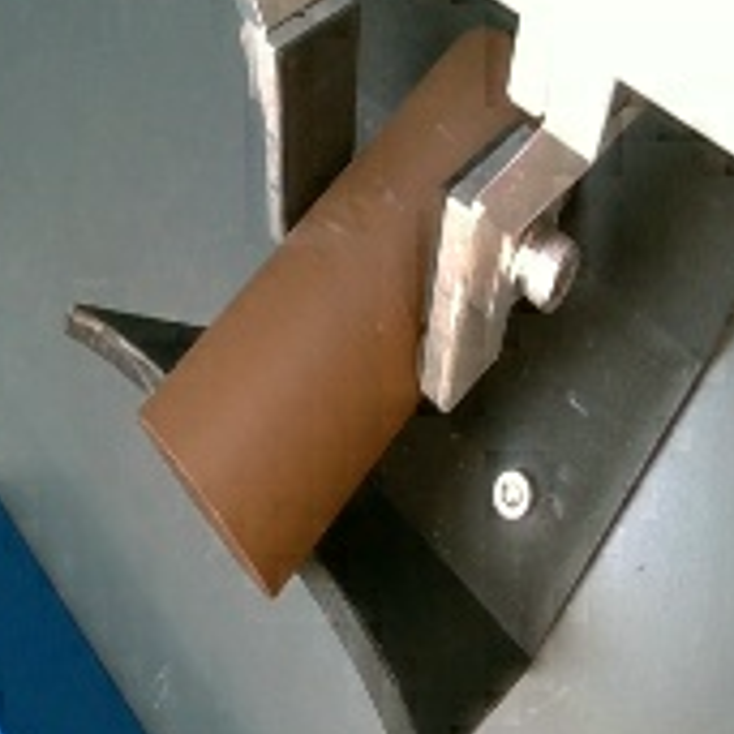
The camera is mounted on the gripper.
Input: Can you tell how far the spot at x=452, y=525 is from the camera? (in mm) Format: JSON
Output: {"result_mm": 189}
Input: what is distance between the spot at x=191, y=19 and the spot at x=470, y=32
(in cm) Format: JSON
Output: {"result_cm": 13.7}
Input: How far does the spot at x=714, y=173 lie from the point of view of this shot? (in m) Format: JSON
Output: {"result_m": 0.137}
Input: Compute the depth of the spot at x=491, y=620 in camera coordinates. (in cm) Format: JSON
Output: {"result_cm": 18.0}
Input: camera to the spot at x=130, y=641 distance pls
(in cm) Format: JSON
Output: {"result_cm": 25.8}
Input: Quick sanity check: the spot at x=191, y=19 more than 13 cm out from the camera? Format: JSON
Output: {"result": true}
